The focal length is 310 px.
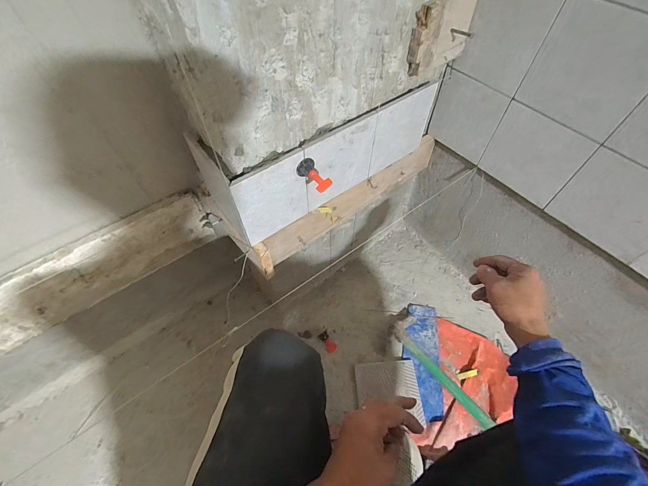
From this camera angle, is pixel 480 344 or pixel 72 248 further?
pixel 480 344

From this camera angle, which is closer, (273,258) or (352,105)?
(352,105)

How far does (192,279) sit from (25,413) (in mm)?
498

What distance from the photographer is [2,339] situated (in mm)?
580

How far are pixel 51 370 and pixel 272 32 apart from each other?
2.992 feet

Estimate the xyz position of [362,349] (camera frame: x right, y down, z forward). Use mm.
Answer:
(102, 286, 831)

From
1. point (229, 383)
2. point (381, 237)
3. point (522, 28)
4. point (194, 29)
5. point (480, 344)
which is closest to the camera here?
point (194, 29)

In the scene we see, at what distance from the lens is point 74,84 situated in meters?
0.418

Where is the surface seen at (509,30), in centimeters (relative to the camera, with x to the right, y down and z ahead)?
(28.9, -33.0, 48.3)

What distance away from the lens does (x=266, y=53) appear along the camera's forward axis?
358mm

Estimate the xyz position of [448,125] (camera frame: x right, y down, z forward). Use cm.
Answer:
(26.8, -25.4, 67.1)

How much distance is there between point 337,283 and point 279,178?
521 mm

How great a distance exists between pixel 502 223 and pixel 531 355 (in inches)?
16.95

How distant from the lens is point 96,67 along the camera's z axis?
0.420 meters

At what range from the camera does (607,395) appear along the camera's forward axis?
70.9cm

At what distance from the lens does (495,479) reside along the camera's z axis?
1.177 feet

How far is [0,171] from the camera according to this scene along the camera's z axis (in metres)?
0.436

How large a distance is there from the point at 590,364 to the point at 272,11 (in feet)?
3.013

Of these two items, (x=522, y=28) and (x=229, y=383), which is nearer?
(x=229, y=383)

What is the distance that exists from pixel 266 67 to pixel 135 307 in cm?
70.3

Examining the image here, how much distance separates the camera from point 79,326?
72.7 centimetres

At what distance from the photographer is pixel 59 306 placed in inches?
24.12

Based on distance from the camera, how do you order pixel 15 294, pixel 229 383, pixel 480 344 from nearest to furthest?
pixel 229 383, pixel 15 294, pixel 480 344
